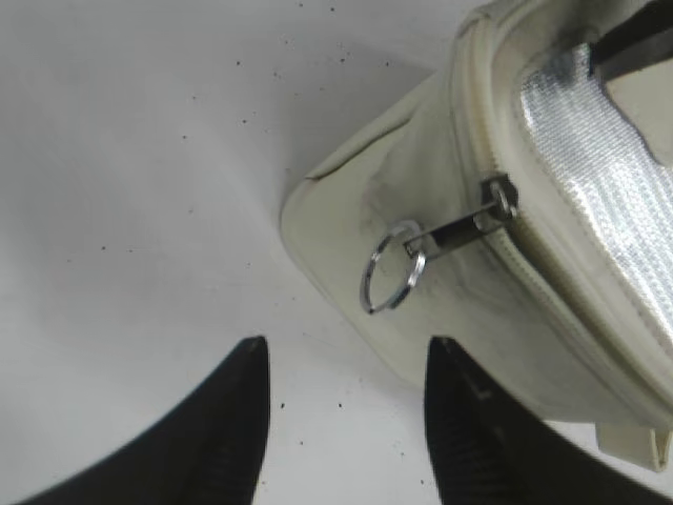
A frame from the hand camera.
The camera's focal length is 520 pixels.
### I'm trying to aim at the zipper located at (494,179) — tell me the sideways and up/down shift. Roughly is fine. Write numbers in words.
right four centimetres, up four centimetres

